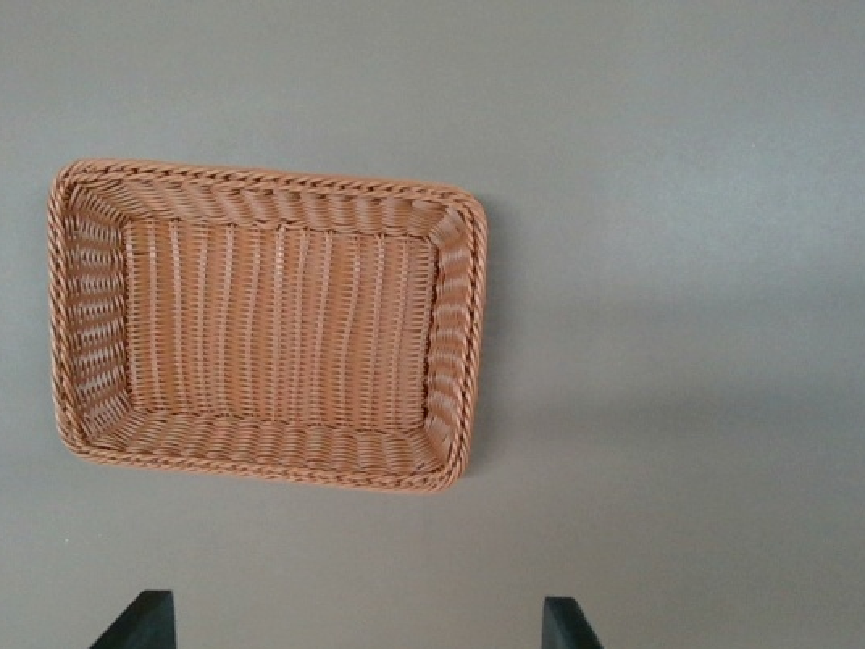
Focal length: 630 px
From the image, the width of the brown basket is estimated at 243 mm.
The span of the brown basket along its longest direction is 346 mm.
